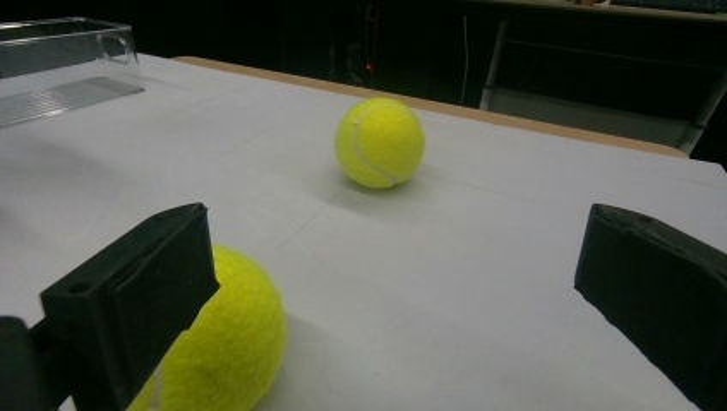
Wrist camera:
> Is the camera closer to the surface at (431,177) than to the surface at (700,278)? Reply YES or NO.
NO.
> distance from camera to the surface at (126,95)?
17.3in.
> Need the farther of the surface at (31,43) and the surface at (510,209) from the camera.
The surface at (31,43).
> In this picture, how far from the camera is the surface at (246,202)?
10.3in.
